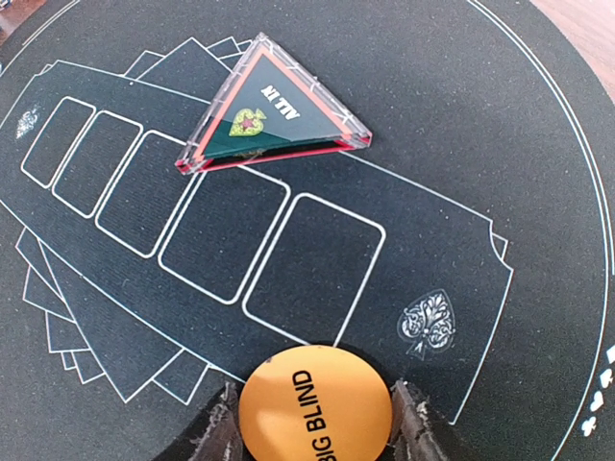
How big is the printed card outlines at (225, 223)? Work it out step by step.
Physical size ≈ 4.6 cm
Endpoints: (192, 286), (253, 170)
Apparent size = √((253 − 192)² + (286 − 170)²) = 131 px
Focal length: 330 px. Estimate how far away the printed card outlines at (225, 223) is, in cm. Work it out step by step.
Depth = focal length × physical size / apparent size = 330 × 4.6 / 131 = 11.6 cm
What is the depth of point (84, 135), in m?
0.122
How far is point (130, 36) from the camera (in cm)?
13.9
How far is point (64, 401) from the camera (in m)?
0.093
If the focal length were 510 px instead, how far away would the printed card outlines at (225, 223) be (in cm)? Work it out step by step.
Depth = focal length × physical size / apparent size = 510 × 4.6 / 131 = 17.9 cm
